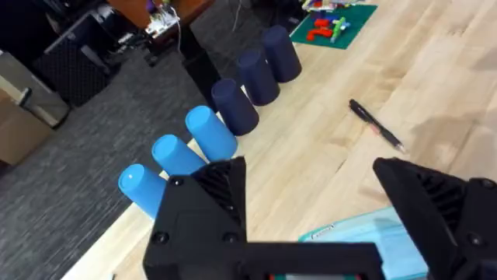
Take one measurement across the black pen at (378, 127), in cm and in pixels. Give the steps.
True span: about 13.5 cm
Endpoints: (349, 101), (405, 152)
Apparent span = sqrt((405 - 349)^2 + (152 - 101)^2) = 76 px
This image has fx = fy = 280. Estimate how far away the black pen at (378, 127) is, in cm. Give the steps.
Depth = focal length * true span / apparent span = 280 * 13.5 / 76 = 49.7 cm
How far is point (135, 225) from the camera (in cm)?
55.1
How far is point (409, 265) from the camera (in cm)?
33.5
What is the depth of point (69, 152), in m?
2.416
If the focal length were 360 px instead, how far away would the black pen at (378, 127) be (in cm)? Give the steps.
Depth = focal length * true span / apparent span = 360 * 13.5 / 76 = 63.9 cm
